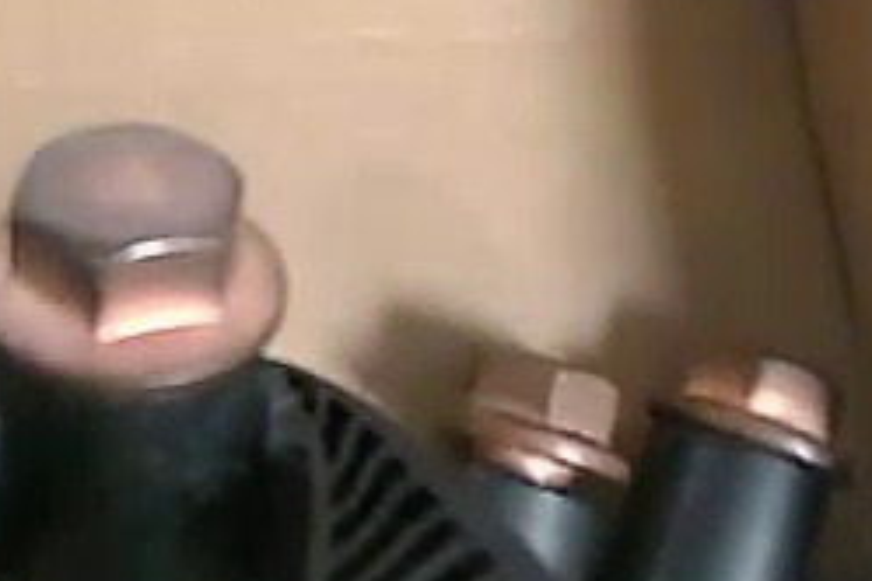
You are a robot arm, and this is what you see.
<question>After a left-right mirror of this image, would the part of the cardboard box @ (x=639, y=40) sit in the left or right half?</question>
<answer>left</answer>
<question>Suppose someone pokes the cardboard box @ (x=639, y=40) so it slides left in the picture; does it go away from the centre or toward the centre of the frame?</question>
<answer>toward the centre</answer>
